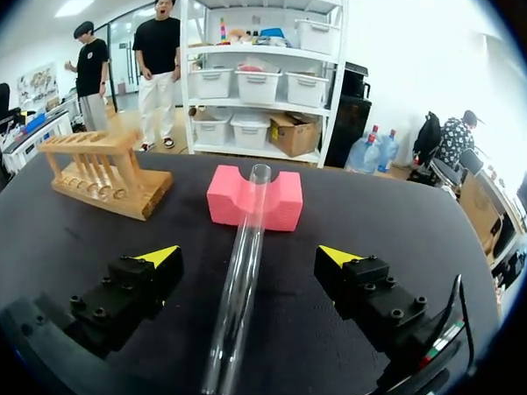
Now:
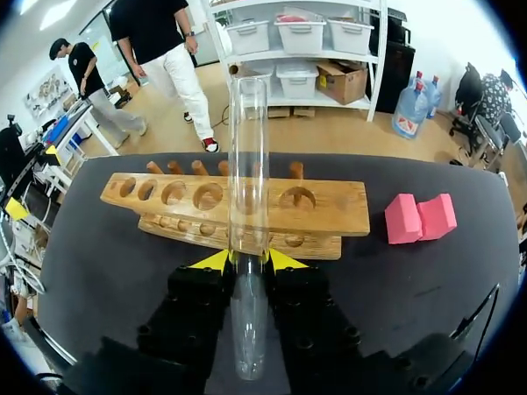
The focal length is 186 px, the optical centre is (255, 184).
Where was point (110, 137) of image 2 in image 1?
hidden
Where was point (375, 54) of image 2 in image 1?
[328, 107]
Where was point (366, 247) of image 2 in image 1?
[178, 218]
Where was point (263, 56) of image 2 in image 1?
[222, 103]
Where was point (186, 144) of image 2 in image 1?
hidden
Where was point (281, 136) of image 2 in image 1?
hidden
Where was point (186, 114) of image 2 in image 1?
[146, 148]
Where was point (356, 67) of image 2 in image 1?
[308, 121]
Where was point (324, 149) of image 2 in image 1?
hidden
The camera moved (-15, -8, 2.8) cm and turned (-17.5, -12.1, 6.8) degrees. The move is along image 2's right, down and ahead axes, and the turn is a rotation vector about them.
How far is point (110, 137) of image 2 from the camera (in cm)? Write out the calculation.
In image 1: hidden, so can't triangulate
Estimated depth ≈ 204.6 cm
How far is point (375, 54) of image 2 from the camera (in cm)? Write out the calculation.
In image 1: (328, 107)
Lens distortion: too large to triangulate
Estimated depth ≈ 86.1 cm
